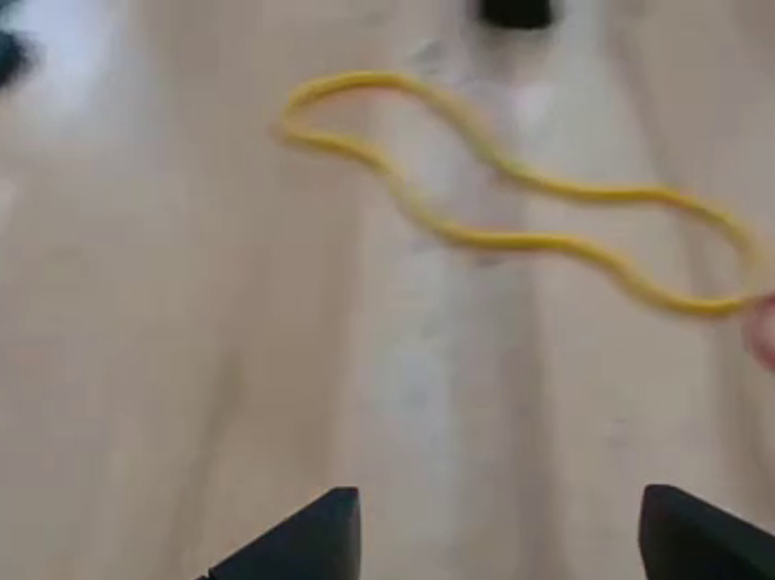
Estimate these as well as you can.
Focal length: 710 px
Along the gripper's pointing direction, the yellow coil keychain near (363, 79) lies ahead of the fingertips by 164 millimetres.
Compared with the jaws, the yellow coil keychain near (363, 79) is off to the left.
